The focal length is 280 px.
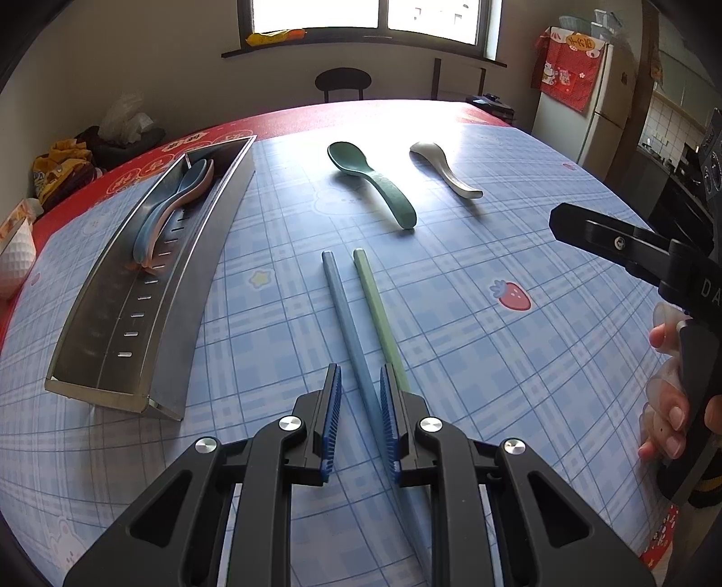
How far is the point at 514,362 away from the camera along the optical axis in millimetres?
136

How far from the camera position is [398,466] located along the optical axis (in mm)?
64

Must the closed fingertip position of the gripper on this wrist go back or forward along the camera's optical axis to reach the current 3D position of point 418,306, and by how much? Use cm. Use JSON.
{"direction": "forward", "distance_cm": 3.0}

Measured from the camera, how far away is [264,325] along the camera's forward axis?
5.94 inches

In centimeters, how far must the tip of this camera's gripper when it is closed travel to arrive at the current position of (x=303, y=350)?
3.2

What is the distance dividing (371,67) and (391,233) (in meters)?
1.324

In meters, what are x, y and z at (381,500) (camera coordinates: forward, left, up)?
(0.096, -0.010, -0.085)

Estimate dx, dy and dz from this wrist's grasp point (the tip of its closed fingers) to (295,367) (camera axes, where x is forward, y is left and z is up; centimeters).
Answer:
(0.5, 3.2, 0.1)

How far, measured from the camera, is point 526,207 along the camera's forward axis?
0.786 ft

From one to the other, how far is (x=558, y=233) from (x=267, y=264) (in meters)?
0.174

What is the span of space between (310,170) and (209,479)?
0.936ft

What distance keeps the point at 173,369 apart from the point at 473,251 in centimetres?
20.5

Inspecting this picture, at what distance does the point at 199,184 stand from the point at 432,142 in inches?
10.37

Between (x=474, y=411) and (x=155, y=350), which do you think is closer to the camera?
(x=155, y=350)

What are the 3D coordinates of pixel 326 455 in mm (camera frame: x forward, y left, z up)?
(70, 9, -44)

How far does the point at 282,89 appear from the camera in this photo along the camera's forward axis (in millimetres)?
937

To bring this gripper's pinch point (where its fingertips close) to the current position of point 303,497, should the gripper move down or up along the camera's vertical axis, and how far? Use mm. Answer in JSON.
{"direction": "down", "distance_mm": 50}

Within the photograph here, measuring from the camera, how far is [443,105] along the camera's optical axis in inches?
20.79

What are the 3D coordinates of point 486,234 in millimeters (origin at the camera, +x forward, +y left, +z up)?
(206, -104, 54)

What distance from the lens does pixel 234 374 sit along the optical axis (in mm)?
132

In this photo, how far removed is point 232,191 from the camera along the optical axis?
0.201 meters

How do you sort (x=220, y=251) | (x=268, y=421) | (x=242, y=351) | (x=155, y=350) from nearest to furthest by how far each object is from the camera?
(x=155, y=350) → (x=268, y=421) → (x=242, y=351) → (x=220, y=251)

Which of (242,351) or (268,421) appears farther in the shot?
(242,351)

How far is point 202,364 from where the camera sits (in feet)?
0.441

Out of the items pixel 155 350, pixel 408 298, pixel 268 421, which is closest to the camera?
pixel 155 350

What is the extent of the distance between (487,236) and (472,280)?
0.057 m

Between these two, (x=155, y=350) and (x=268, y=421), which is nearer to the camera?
(x=155, y=350)
